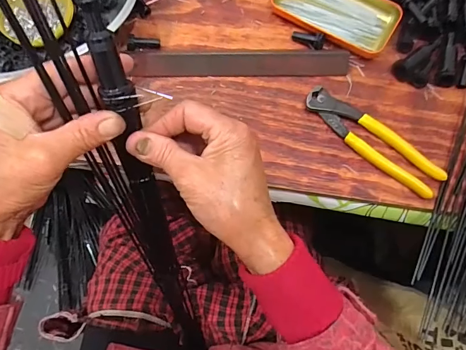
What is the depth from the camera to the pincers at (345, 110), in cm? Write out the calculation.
Edge pixels: (306, 97), (433, 192)
Physical size across the view ≈ 17.0 cm
Size in the image = √((433 - 306)² + (192 - 97)²) = 159 px
Focal length ≈ 370 px
Distance = focal length × physical size / size in the image = 370 × 17.0 / 159 = 39.6 cm
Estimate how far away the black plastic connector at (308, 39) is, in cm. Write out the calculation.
Edge pixels: (291, 37), (325, 40)
Physical size across the view ≈ 4.0 cm
Size in the image = √((325 - 291)² + (40 - 37)²) = 34 px
Distance = focal length × physical size / size in the image = 370 × 4.0 / 34 = 43.5 cm
